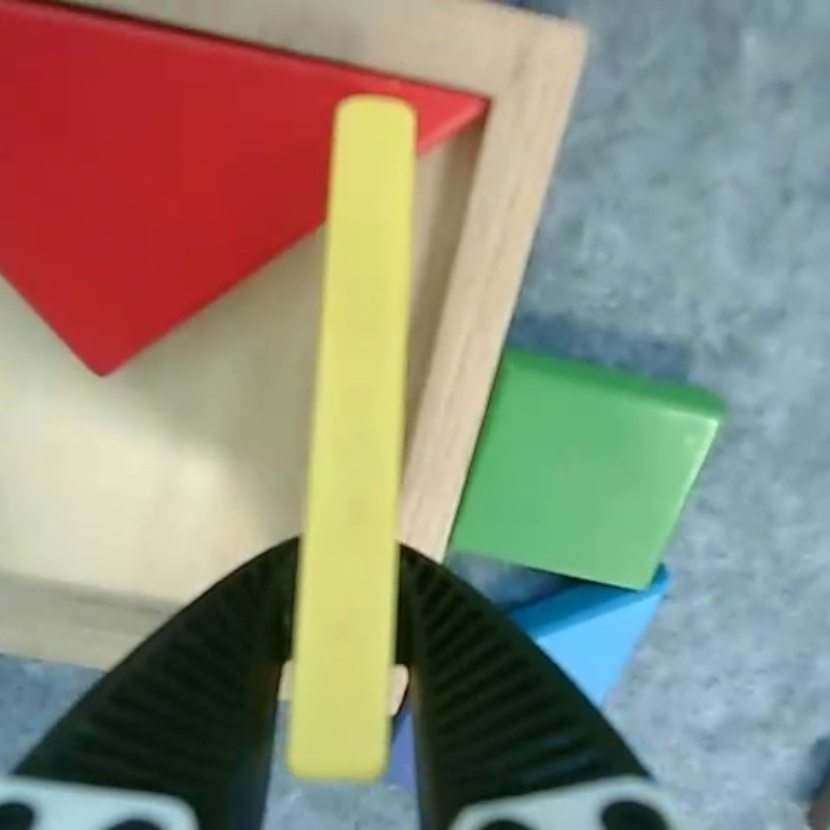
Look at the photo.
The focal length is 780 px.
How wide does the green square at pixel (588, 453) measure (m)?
approx. 0.034 m

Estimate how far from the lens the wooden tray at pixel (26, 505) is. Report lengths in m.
approx. 0.139 m

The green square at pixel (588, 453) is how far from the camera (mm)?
approx. 122 mm

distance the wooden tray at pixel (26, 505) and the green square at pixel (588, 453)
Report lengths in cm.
approx. 9.7 cm

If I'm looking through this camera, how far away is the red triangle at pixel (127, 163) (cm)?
approx. 10.4 cm

